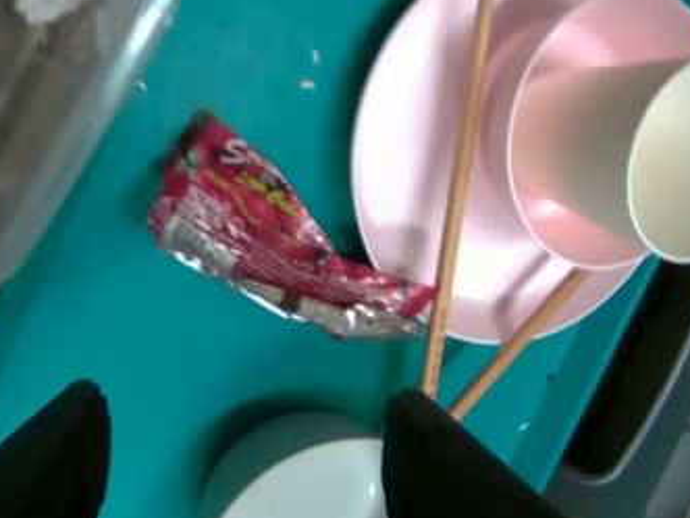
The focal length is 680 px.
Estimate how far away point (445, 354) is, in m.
0.34
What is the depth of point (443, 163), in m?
0.31
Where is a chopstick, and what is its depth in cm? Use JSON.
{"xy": [458, 202], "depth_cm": 28.9}
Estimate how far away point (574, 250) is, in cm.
28.9
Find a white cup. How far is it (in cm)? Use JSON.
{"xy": [647, 144], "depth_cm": 24.5}
